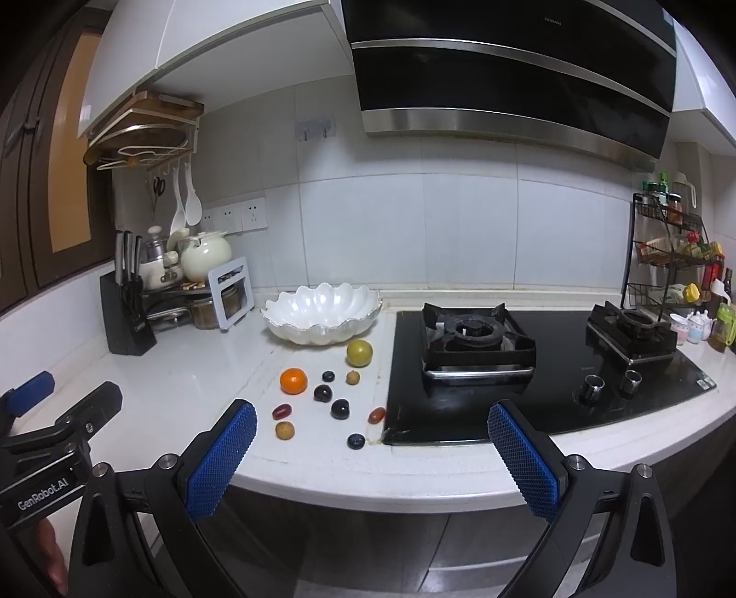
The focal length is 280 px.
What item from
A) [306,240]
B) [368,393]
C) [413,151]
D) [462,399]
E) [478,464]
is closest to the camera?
[478,464]

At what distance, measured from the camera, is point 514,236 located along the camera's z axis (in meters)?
0.680

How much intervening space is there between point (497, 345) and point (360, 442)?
306 millimetres

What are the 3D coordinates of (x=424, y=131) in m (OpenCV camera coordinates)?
(0.121, -0.427, 0.551)

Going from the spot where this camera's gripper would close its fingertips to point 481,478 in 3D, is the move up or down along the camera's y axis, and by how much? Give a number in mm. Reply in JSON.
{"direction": "down", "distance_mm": 150}

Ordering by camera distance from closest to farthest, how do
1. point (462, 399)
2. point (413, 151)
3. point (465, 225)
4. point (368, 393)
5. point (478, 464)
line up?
point (478, 464), point (462, 399), point (368, 393), point (413, 151), point (465, 225)

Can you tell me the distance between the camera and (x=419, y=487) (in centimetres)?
27.2

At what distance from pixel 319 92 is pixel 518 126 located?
0.514 metres

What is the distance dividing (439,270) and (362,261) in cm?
21.1

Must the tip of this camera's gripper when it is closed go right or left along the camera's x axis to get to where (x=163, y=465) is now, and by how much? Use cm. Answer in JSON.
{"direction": "left", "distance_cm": 6.3}

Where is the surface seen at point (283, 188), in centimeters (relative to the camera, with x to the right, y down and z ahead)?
(-24.5, -35.2, 70.3)

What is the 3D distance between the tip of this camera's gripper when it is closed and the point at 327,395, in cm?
31.0

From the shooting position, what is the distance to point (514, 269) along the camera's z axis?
2.350 ft

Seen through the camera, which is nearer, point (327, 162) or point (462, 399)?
point (462, 399)

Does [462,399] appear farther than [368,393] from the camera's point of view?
No

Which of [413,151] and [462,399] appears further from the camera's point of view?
[413,151]

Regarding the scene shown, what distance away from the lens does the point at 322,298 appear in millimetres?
760

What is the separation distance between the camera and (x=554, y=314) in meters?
0.662

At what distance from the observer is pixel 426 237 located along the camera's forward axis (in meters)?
0.717

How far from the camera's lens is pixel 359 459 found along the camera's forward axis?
317 millimetres

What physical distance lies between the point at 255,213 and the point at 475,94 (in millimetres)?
660

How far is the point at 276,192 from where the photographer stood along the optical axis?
71.0cm

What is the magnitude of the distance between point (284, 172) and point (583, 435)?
873 mm

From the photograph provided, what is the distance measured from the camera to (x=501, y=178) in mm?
624

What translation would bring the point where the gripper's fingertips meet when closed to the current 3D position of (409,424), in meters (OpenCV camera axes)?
(0.049, 0.110, 0.231)

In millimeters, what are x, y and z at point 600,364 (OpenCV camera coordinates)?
(461, 98, 428)

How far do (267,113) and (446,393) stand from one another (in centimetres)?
83.0
